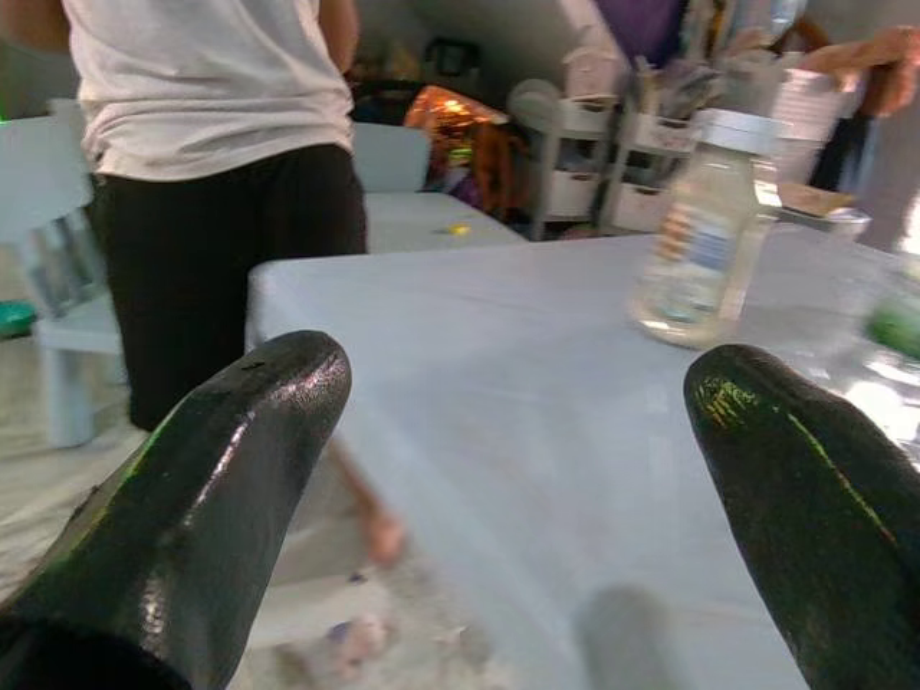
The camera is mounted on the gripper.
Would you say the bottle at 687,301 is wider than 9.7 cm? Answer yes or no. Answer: no
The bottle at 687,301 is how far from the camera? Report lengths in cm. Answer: Roughly 34.8 cm.
